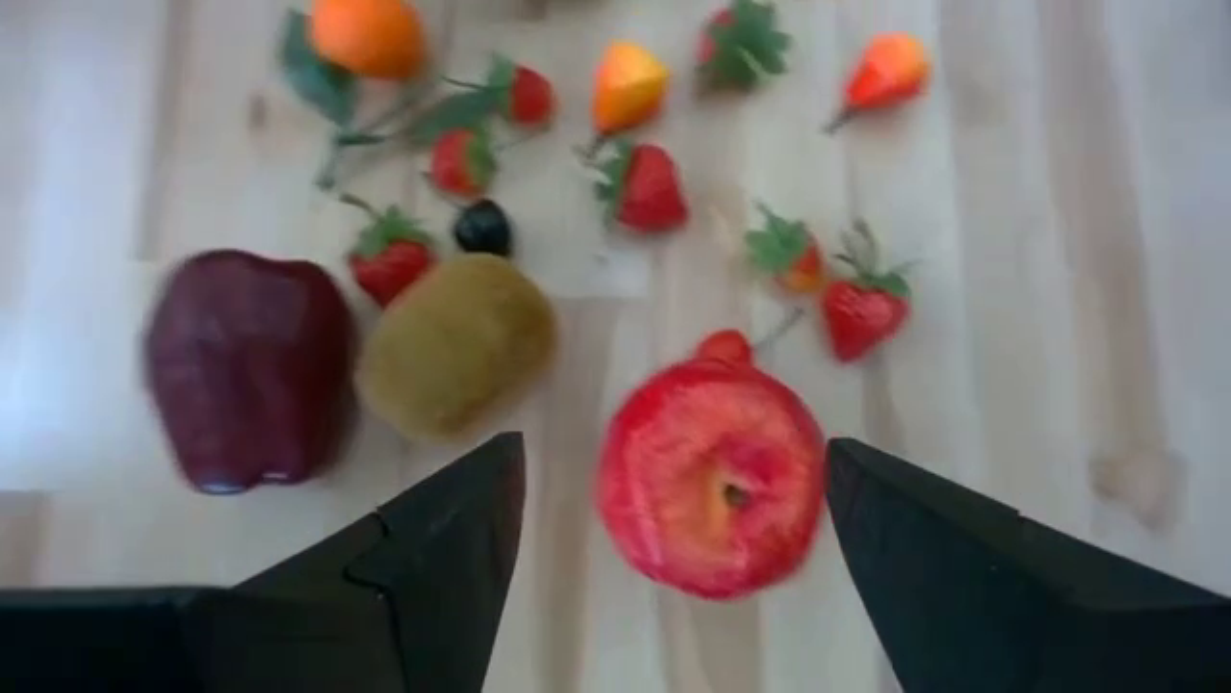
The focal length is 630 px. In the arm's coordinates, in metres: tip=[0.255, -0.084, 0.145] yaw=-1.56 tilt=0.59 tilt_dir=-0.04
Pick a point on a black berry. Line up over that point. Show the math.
Black berry: pixel (483, 228)
Where the gripper would land: (647, 479)
Gap right in the image ~ -0.060 m
Gap up in the image ~ 0.098 m
Image right, in the arm's axes = (cos(yaw), sin(yaw)) = (cos(-1.56), sin(-1.56)) = (0.011, -1.000)
Image up, in the arm's axes = (-sin(yaw), cos(yaw)) = (1.000, 0.011)
Move = gap right * image right + gap up * image up = -0.060 * (0.011, -1.000) + 0.098 * (1.000, 0.011) = (0.097, 0.061) m
New position = tip + move = (0.255, -0.084) + (0.097, 0.061) = (0.352, -0.023) m
Distance to move = sqrt(0.097**2 + 0.061**2) = 0.115 m
Lined up already (within 0.02 m)? 0.115 >= 0.02, so no
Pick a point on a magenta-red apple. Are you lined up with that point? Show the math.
Magenta-red apple: pixel (706, 478)
Where the gripper would land: (647, 479)
Gap right in the image ~ 0.018 m
Gap up in the image ~ 0.001 m
Image right, in the arm's axes = (cos(yaw), sin(yaw)) = (cos(-1.56), sin(-1.56)) = (0.011, -1.000)
Image up, in the arm's axes = (-sin(yaw), cos(yaw)) = (1.000, 0.011)
Move = gap right * image right + gap up * image up = 0.018 * (0.011, -1.000) + 0.001 * (1.000, 0.011) = (0.001, -0.018) m
New position = tip + move = (0.255, -0.084) + (0.001, -0.018) = (0.256, -0.102) m
Distance to move = sqrt(0.001**2 + (-0.018)**2) = 0.018 m
Lined up (within 0.02 m)? 0.018 < 0.02, so yes
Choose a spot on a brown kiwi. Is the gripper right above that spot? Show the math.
Brown kiwi: pixel (456, 345)
Where the gripper would land: (647, 479)
Gap right in the image ~ -0.061 m
Gap up in the image ~ 0.044 m
Image right, in the arm's axes = (cos(yaw), sin(yaw)) = (cos(-1.56), sin(-1.56)) = (0.011, -1.000)
Image up, in the arm's axes = (-sin(yaw), cos(yaw)) = (1.000, 0.011)
Move = gap right * image right + gap up * image up = -0.061 * (0.011, -1.000) + 0.044 * (1.000, 0.011) = (0.043, 0.061) m
New position = tip + move = (0.255, -0.084) + (0.043, 0.061) = (0.298, -0.023) m
Distance to move = sqrt(0.043**2 + 0.061**2) = 0.075 m
Lined up (within 0.02 m)? 0.075 >= 0.02, so no
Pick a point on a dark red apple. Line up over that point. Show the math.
Dark red apple: pixel (245, 370)
Where the gripper would land: (647, 479)
Gap right in the image ~ -0.127 m
Gap up in the image ~ 0.034 m
Image right, in the arm's axes = (cos(yaw), sin(yaw)) = (cos(-1.56), sin(-1.56)) = (0.011, -1.000)
Image up, in the arm's axes = (-sin(yaw), cos(yaw)) = (1.000, 0.011)
Move = gap right * image right + gap up * image up = -0.127 * (0.011, -1.000) + 0.034 * (1.000, 0.011) = (0.033, 0.127) m
New position = tip + move = (0.255, -0.084) + (0.033, 0.127) = (0.288, 0.043) m
Distance to move = sqrt(0.033**2 + 0.127**2) = 0.131 m
Lined up already (within 0.02 m)? 0.131 >= 0.02, so no
